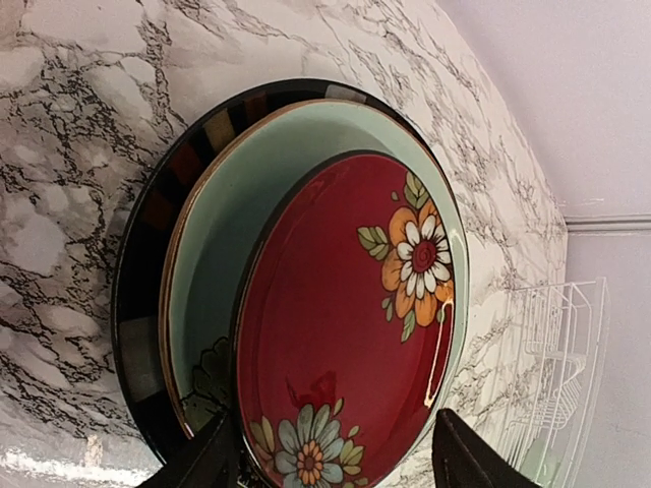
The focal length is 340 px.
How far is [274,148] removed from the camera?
0.121 meters

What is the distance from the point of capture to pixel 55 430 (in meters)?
0.091

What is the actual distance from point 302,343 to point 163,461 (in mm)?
69

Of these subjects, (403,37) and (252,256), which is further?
(403,37)

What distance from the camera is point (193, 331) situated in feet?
0.354

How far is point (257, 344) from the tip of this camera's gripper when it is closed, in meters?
0.036

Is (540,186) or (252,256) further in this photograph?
(540,186)

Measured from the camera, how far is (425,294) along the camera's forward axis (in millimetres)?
188

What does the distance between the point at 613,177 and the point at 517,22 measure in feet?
1.266

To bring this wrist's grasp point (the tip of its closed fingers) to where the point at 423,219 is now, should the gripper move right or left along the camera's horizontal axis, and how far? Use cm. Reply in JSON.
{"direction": "right", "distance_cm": 4.8}

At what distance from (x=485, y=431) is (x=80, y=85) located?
0.475 metres

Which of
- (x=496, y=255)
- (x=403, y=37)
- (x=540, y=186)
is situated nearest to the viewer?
(x=403, y=37)

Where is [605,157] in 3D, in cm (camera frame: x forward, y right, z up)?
(44.3, 46.7, 16.0)

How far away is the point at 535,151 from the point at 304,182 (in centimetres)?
53.3

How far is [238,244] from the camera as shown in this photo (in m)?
0.121

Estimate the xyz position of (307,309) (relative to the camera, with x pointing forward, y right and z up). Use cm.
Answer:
(12.8, -0.9, -2.2)

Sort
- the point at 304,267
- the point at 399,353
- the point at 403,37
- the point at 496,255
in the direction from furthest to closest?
the point at 496,255, the point at 403,37, the point at 399,353, the point at 304,267

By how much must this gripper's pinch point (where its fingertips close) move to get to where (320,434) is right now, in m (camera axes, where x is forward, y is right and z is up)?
(0.037, -0.006, -0.024)

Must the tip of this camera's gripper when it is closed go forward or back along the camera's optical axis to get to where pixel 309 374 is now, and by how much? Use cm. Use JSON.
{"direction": "forward", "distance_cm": 3.5}

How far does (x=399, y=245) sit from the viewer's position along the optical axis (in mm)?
170

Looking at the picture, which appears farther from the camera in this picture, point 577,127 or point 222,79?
point 577,127

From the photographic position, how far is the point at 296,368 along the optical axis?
123mm

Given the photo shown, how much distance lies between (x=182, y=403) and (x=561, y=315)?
31.47 inches

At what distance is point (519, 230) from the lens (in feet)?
1.319

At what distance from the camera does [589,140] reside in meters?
0.426

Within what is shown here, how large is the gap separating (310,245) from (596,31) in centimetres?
41.5

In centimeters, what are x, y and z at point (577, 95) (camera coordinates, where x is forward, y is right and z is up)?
(35.5, 33.6, 21.3)
